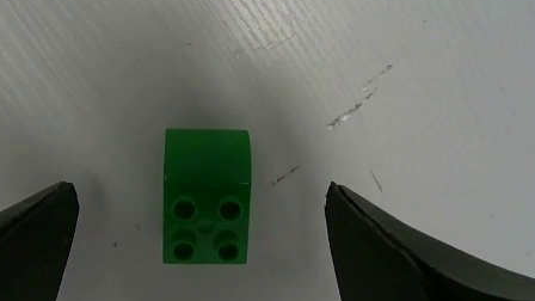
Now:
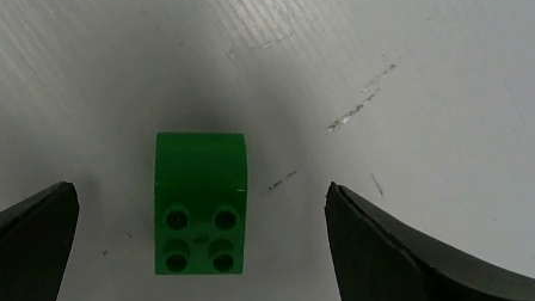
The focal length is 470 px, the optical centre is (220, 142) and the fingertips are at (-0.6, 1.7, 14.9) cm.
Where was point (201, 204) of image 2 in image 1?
[207, 195]
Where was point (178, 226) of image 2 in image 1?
[185, 216]
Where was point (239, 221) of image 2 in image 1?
[243, 212]
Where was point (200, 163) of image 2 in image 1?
[206, 156]
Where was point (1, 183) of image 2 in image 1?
[19, 176]
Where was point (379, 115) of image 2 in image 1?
[377, 113]
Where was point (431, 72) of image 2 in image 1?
[427, 72]
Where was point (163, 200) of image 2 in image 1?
[171, 191]
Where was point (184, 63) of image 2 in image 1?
[191, 63]
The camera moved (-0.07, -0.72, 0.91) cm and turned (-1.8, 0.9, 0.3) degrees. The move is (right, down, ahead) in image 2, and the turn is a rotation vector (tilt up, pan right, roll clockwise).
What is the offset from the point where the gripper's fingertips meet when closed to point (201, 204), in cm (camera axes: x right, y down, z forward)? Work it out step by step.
Same point in image 1: (207, 195)
Lens distortion: small
Without the rotation = (207, 195) rotated by (1.8, -0.9, -0.3) degrees = (200, 180)
Disparity in y = 180 − 204 = -24 px
Pixels from centre = 180 − 142 = 38 px
Depth = (focal length × move down − pixels from centre × move ahead) / disparity = (470 × (-0.72) − 38 × 0.91) / (-24) = (-338.4 − 34.58) / (-24) = -372.98 / (-24) = 15.5 cm
Right of the camera = (x − centre x) × depth / focal length = (201 − 220) × 15.5 / 470 = -0.6 cm
Down from the camera = (y − centre y) × depth / focal length = (204 − 142) × 15.5 / 470 = 2.0 cm
From the fingertips = (right, down, depth) − fingertips = (-0.6, 2.0, 15.5) − (-0.6, 1.7, 14.9) = (0.0, 0.3, 0.6) cm
Between the fingers? yes
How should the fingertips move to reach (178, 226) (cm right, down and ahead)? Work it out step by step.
Same point in image 1: (185, 216)
Lens distortion: small
Without the rotation = (185, 216) rotated by (1.8, -0.9, -0.3) degrees = (178, 201)
Disparity in y = 201 − 226 = -25 px
Pixels from centre = 201 − 142 = 59 px
Depth = (focal length × move down − pixels from centre × move ahead) / disparity = (470 × (-0.72) − 59 × 0.91) / (-25) = (-338.4 − 53.69) / (-25) = -392.09 / (-25) = 15.7 cm
Right of the camera = (x − centre x) × depth / focal length = (178 − 220) × 15.7 / 470 = -1.4 cm
Down from the camera = (y − centre y) × depth / focal length = (226 − 142) × 15.7 / 470 = 2.8 cm
From the fingertips = (right, down, depth) − fingertips = (-1.4, 2.8, 15.7) − (-0.6, 1.7, 14.9) = (-0.8, 1.1, 0.8) cm
Between the fingers? maybe
